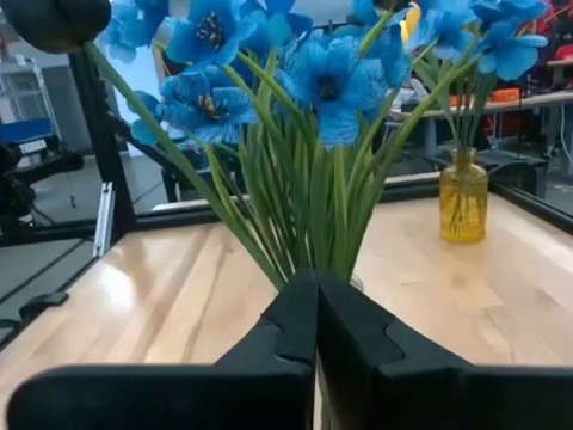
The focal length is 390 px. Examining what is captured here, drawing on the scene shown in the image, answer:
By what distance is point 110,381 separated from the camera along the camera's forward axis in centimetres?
3.4

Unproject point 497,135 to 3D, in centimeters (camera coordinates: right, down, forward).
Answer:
(197.1, -74.3, 363.9)

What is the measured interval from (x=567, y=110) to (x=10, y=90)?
5.01m

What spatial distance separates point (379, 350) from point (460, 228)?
21.46 inches

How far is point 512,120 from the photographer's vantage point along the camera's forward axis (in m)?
3.58

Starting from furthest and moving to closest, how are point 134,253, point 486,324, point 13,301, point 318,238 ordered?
1. point 13,301
2. point 134,253
3. point 486,324
4. point 318,238

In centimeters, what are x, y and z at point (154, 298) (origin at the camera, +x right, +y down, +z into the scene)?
(-17.7, 11.1, 51.1)

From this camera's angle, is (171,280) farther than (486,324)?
Yes

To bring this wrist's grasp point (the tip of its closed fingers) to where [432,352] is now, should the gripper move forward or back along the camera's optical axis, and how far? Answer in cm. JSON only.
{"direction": "back", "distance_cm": 4.7}

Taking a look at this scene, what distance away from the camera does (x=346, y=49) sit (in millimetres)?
128

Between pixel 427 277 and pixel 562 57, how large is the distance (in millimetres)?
4210

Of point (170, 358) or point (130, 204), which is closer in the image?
point (170, 358)

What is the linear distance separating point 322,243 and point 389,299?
0.32m

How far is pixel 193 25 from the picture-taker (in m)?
0.13

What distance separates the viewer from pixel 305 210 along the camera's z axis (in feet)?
0.49

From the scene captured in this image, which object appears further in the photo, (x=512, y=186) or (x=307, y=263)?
(x=512, y=186)

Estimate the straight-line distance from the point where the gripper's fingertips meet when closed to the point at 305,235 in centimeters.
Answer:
4.3

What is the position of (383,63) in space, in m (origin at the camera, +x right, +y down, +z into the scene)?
(0.034, -0.052, 0.134)

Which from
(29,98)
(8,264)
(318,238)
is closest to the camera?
(318,238)

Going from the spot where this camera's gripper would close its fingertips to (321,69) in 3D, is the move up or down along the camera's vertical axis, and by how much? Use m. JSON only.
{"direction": "up", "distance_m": 0.067}

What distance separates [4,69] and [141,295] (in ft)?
13.46

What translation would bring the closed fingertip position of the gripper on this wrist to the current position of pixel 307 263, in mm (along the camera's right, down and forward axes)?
(0, 0, 43)

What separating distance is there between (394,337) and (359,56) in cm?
9.9

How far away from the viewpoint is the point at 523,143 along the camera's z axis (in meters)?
3.63

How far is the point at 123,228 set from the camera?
78.0 centimetres

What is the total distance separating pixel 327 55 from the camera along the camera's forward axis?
0.13 m

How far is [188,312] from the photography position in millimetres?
466
